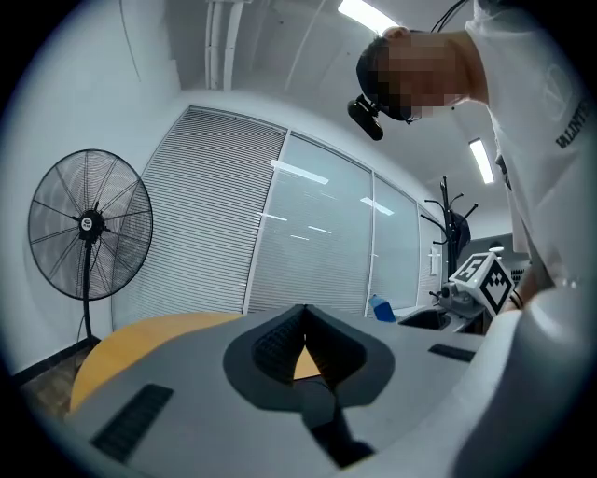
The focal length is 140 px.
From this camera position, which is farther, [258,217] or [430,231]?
[430,231]

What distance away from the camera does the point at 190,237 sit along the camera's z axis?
0.832 meters

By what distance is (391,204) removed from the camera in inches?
62.72

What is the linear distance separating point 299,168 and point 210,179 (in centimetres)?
75.4

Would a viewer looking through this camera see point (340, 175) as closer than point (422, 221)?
Yes

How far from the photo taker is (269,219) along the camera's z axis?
1032 millimetres

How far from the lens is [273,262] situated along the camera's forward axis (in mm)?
1003

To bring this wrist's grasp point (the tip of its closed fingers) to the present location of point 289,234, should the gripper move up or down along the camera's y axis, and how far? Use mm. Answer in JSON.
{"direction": "up", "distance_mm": 77}

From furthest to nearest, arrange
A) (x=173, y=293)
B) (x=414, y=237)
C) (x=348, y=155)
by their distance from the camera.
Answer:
(x=414, y=237), (x=348, y=155), (x=173, y=293)

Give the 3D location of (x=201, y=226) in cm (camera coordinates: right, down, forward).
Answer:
(-69.6, -8.1, 86.5)

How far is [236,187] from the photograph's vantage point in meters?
0.983

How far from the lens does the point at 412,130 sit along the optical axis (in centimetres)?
159.1

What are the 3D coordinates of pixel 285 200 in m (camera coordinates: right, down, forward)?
(-0.116, -0.303, 1.101)

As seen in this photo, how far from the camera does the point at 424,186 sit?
7.053 ft

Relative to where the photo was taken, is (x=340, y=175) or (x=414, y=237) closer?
(x=340, y=175)

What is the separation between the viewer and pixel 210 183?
91.7 cm

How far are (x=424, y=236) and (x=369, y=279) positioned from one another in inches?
59.36

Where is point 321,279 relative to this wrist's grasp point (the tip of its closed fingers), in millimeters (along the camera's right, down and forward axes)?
(163, 288, 1005)

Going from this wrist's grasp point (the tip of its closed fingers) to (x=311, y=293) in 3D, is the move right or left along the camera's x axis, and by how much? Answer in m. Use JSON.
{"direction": "right", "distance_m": 0.077}

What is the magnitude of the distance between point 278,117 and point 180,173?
1091mm

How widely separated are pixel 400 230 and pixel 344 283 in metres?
1.107

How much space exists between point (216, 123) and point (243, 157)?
49.1 cm

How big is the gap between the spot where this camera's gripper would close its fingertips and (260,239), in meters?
0.930

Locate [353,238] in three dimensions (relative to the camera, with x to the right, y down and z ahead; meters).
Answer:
(0.499, 0.006, 1.284)

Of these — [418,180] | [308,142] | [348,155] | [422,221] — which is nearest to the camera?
[308,142]

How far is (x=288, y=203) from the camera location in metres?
1.106

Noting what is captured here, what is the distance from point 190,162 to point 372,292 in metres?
2.021
